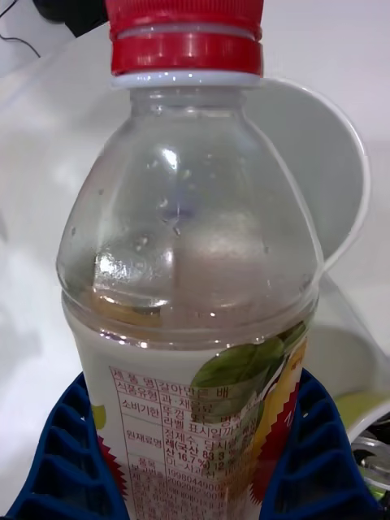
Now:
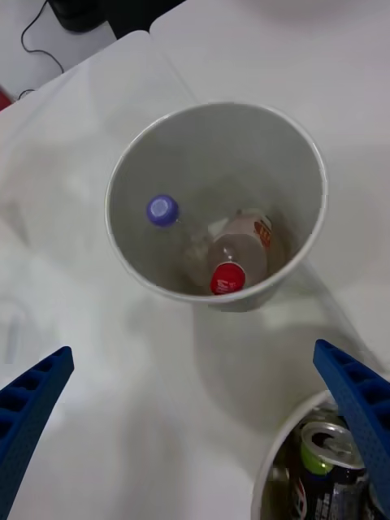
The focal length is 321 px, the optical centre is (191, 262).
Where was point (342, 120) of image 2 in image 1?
[348, 112]
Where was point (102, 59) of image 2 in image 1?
[90, 42]
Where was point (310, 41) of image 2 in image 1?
[313, 30]
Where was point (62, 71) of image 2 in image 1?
[40, 61]
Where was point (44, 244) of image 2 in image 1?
[25, 239]
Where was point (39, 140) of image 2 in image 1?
[19, 126]
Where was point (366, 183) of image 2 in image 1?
[375, 177]
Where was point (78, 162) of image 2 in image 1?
[64, 150]
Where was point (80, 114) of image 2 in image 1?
[65, 99]
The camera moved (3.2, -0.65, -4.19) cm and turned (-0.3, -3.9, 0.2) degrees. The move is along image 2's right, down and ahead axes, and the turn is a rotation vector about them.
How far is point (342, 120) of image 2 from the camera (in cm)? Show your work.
In image 1: (348, 112)
Lens distortion: small
Corrected for the turn = (348, 112) rotated by (0.3, 3.9, -0.2) degrees = (376, 104)
Parallax in x = 376 - 342 = 34 px
Pixels from centre = 376 - 191 = 185 px
Depth = (focal length × move right - pixels from centre × move ahead) / parallax = (321 × 3.2 - 185 × (-4.19)) / 34 = (1027.2 - (-775.15)) / 34 = 1802.35 / 34 = 53.0 cm
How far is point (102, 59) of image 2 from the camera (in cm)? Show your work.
In image 1: (90, 42)
Lens distortion: too large to triangulate
Depth ≈ 72.1 cm
